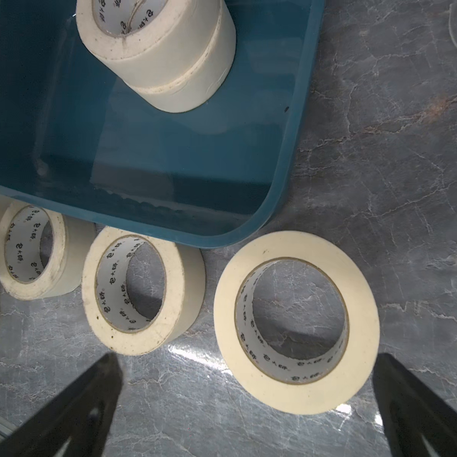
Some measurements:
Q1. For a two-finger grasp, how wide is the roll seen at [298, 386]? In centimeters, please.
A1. 11.3

